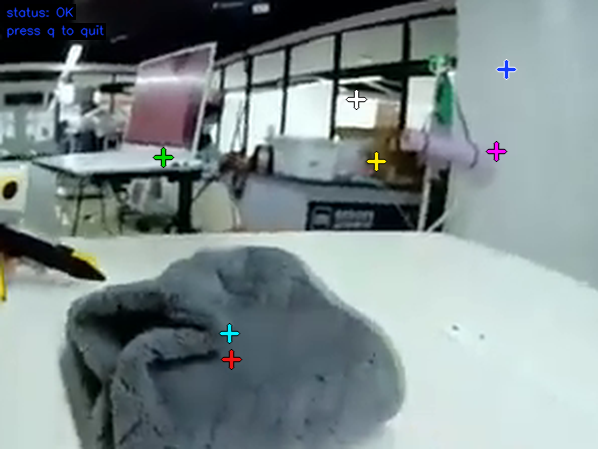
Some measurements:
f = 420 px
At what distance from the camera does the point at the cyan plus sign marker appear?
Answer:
0.8 ft
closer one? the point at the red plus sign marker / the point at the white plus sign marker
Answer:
The point at the red plus sign marker
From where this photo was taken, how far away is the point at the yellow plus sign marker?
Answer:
9.4 ft
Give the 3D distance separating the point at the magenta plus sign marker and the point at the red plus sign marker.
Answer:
9.0 ft
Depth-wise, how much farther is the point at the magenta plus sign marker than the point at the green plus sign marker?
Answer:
5.8 ft
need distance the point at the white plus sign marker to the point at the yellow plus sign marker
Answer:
6.1 ft
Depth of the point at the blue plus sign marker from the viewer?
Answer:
7.9 ft
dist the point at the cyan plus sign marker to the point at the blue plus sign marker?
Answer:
9.3 ft
